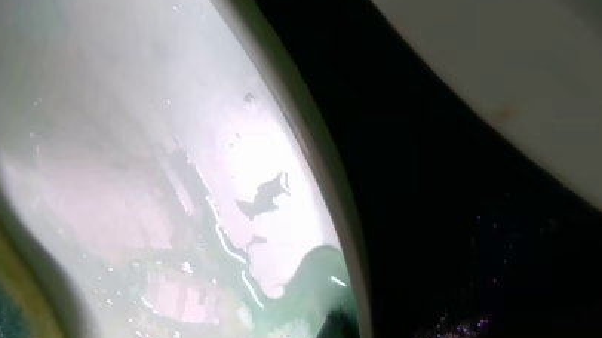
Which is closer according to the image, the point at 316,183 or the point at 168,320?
the point at 316,183

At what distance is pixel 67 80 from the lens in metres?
0.092

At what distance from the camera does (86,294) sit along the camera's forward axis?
0.393ft

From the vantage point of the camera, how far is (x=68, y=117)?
0.097 m

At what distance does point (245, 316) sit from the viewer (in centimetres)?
10.3

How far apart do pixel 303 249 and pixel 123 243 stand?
1.71 inches

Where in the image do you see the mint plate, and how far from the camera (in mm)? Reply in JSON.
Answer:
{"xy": [171, 248], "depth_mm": 103}

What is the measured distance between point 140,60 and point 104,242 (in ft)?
0.153

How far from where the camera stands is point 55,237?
11.6 cm

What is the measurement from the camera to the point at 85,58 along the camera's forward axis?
88 mm

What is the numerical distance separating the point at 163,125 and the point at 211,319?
4.6 cm

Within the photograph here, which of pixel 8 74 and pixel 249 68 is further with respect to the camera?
pixel 8 74

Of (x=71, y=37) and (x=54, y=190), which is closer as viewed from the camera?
(x=71, y=37)

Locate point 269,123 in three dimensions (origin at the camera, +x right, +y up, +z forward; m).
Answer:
(-0.005, 0.007, 0.078)

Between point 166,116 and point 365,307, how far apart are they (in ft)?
0.156

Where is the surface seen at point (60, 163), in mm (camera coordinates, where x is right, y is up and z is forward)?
(-49, 1, 104)

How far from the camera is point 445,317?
0.086 metres

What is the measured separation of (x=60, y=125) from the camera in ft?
0.324
